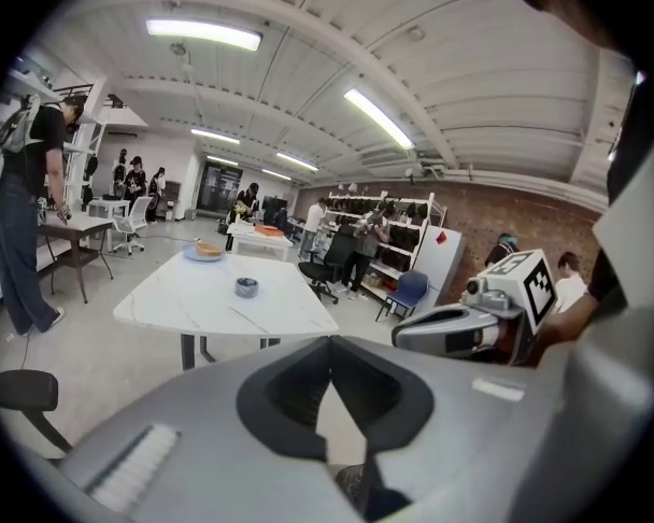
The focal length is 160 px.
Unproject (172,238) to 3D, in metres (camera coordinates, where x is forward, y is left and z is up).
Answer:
(2.683, 3.331, 0.487)

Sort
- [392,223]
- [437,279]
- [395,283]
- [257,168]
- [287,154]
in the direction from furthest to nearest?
[257,168], [287,154], [395,283], [392,223], [437,279]

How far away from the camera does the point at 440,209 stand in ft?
7.737

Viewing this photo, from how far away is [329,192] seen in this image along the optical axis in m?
5.211

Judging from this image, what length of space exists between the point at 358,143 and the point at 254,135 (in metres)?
2.706

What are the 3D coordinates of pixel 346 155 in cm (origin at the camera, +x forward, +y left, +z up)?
(335.0, -47.2, 245.6)

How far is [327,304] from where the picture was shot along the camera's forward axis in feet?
7.504

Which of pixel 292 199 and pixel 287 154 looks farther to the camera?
pixel 292 199

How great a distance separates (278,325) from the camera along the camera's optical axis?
0.470 meters

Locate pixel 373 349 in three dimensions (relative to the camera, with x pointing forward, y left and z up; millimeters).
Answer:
(84, -26, -49)

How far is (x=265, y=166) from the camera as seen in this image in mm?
5097

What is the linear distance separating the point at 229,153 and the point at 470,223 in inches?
280.17

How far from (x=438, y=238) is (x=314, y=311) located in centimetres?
222.3

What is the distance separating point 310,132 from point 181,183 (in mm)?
4321

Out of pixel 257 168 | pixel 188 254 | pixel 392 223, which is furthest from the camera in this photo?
pixel 257 168

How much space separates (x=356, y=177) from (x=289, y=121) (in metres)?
2.644

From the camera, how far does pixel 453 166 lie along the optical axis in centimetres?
216.8

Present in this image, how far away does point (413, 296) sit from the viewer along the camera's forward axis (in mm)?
2116

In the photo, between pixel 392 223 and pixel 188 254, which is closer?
pixel 188 254

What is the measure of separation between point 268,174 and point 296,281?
230.73 inches

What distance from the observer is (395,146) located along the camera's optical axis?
8.242 feet

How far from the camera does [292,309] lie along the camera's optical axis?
58.2cm

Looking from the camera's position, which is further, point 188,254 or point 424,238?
point 424,238
